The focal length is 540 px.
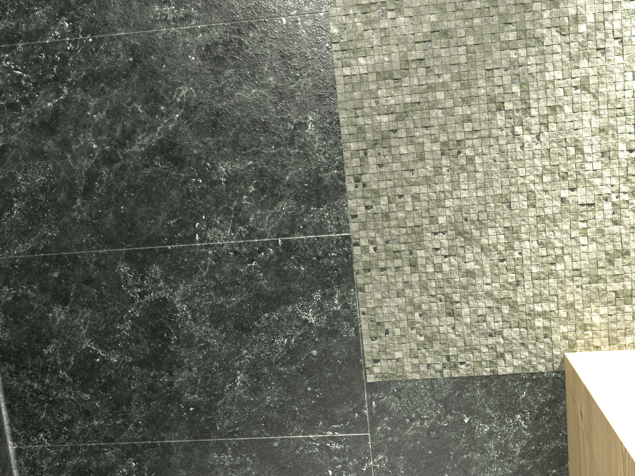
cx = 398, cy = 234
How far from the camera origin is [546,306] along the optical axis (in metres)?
1.38

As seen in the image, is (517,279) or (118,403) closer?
(517,279)

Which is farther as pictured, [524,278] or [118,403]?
[118,403]

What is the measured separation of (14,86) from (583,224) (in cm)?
151

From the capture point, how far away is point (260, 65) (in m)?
1.36

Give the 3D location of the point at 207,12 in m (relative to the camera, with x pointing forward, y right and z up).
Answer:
(1.35, -0.48, 0.55)

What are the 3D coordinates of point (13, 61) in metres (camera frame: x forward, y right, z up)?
(1.40, -0.99, 0.45)

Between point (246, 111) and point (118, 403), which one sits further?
point (118, 403)

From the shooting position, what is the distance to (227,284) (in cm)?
144

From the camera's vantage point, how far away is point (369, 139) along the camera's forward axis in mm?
1359

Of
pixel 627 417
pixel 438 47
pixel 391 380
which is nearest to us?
pixel 627 417

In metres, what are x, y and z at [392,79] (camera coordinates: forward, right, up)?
(1.34, -0.01, 0.38)

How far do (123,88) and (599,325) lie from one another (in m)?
1.36

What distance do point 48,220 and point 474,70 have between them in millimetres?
1187

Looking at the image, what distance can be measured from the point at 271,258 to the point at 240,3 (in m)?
0.64

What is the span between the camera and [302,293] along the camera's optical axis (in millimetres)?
1431

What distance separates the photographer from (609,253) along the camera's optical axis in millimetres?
1355

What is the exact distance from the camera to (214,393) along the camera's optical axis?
1487 millimetres

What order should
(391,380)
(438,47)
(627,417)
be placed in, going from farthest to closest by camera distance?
(391,380)
(438,47)
(627,417)

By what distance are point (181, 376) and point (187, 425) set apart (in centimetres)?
14

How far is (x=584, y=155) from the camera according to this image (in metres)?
1.33

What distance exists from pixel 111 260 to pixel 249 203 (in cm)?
42

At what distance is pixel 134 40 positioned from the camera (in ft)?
4.50
